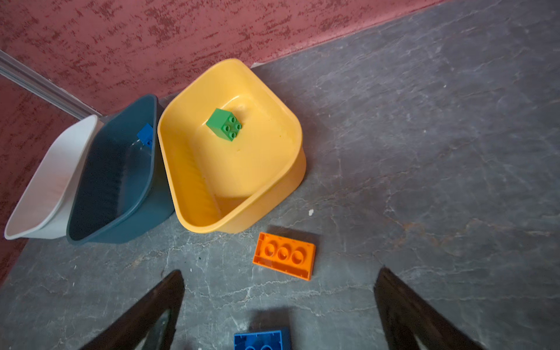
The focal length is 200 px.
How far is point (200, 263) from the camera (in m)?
0.25
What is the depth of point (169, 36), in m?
0.39
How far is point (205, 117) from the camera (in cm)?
36.0
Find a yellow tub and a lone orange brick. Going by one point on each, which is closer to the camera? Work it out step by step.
Yellow tub: at (241, 182), depth ~ 27.8 cm
Lone orange brick: at (285, 256), depth ~ 20.8 cm
Comparison: 20.8 < 27.8
Answer: lone orange brick
